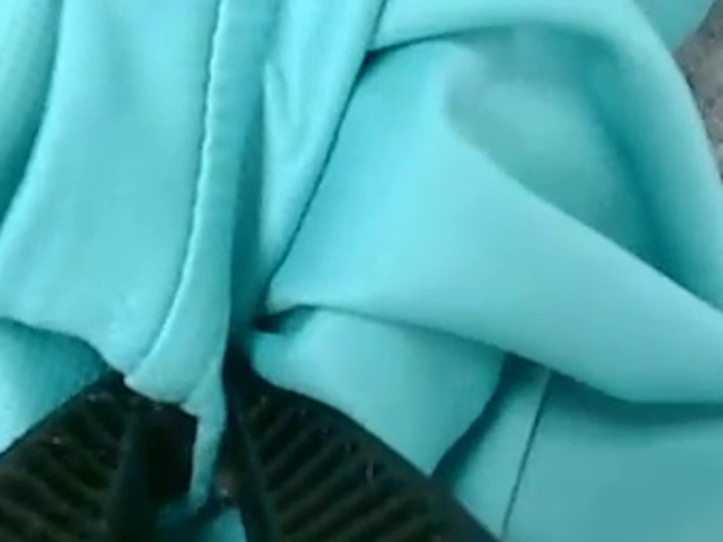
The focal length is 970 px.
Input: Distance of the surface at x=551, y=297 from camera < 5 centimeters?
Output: No
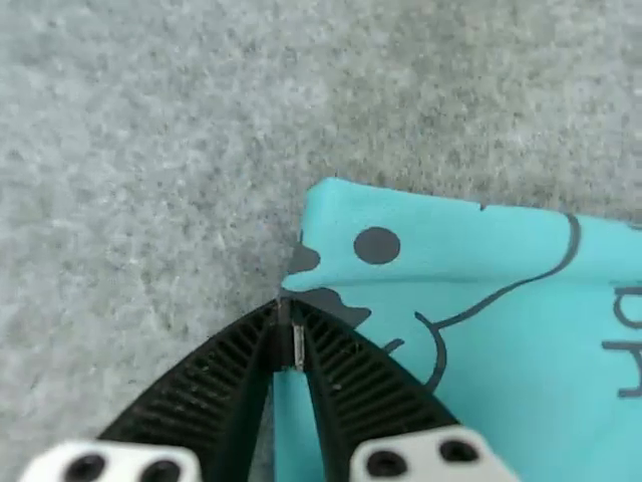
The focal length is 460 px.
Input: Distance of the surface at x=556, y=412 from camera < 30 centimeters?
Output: Yes
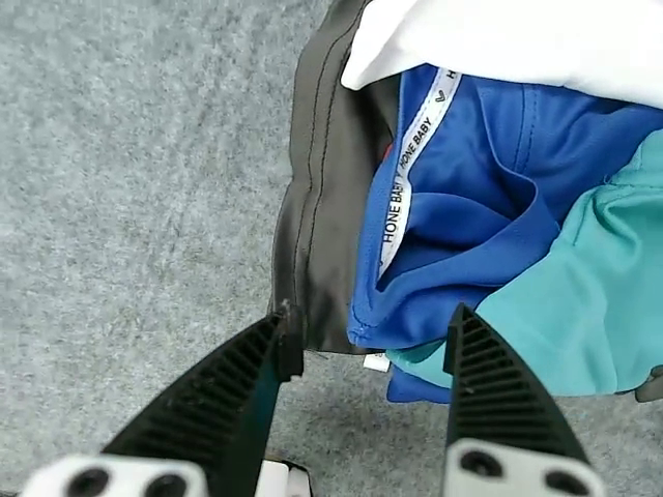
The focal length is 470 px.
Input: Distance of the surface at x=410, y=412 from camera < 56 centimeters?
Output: Yes
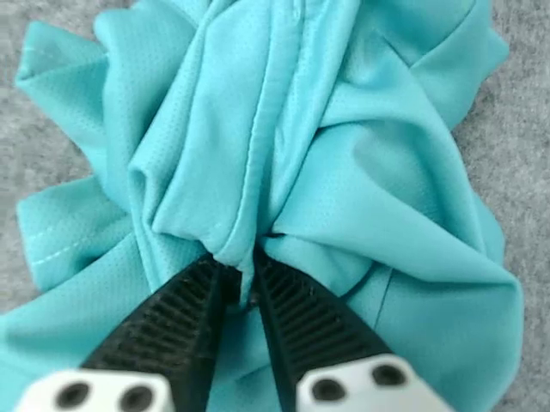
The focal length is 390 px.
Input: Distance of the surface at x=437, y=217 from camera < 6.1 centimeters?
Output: No
